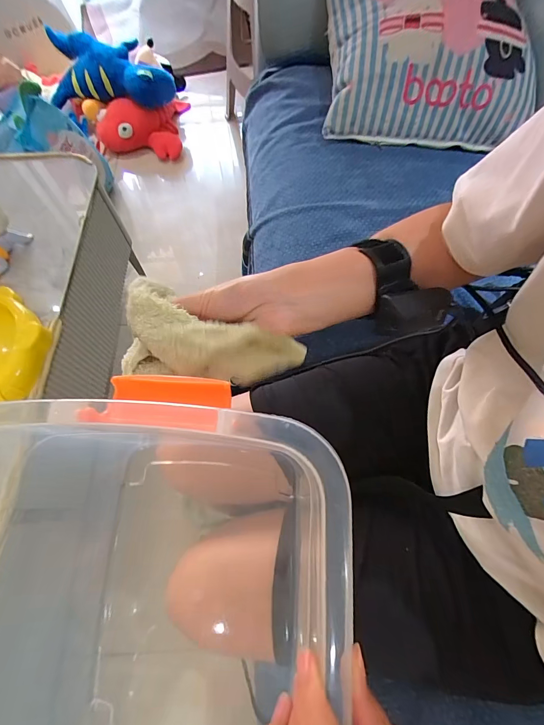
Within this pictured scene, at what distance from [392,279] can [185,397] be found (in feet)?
0.643

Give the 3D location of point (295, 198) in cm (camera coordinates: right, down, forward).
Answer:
(4.1, -28.7, 57.3)

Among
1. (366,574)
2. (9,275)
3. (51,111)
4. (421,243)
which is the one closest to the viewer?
(421,243)

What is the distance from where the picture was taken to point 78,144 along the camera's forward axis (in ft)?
3.439

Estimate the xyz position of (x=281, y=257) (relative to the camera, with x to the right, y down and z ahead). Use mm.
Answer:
(15, -178, 557)

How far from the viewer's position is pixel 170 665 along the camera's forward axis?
1.164ft

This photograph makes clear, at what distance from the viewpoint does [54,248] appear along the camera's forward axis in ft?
2.076

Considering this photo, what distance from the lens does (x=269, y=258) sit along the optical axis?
580 millimetres

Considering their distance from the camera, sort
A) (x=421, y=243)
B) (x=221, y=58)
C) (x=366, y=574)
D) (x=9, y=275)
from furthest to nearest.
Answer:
1. (x=221, y=58)
2. (x=9, y=275)
3. (x=366, y=574)
4. (x=421, y=243)

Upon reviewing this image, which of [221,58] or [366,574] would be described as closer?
[366,574]

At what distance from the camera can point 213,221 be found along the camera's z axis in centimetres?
122.7

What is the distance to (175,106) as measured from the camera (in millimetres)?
1432

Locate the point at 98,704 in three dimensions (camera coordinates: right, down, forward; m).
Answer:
(-0.163, 0.321, 0.308)

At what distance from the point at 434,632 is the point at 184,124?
2.476 m

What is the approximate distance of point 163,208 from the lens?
3.812ft

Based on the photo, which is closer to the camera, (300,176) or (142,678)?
(142,678)

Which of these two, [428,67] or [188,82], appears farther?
[188,82]

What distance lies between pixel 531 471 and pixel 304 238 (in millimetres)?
435

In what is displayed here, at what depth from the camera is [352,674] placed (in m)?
0.151

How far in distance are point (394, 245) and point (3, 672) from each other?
530 millimetres

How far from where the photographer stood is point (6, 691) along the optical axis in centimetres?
29.5

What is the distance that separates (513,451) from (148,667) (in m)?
0.417

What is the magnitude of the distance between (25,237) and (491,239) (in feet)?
2.500
